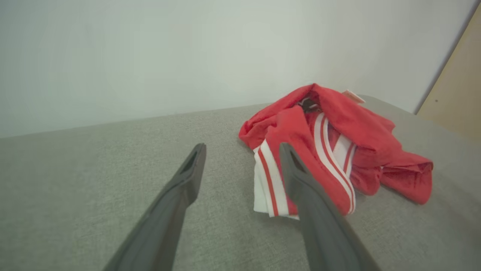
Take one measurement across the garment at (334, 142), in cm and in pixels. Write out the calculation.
Physical size ≈ 13.2 cm
Endpoints: (327, 88), (344, 214)
Apparent size = √((344 − 327)² + (214 − 88)²) = 127 px
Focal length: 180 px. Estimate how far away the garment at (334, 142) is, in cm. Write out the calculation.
Depth = focal length × physical size ÷ apparent size = 180 × 13.2 ÷ 127 = 18.7 cm
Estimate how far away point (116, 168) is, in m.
0.216
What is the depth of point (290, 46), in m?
0.552
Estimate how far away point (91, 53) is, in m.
0.377
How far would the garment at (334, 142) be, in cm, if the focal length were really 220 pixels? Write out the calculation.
Depth = focal length × physical size ÷ apparent size = 220 × 13.2 ÷ 127 = 22.9 cm
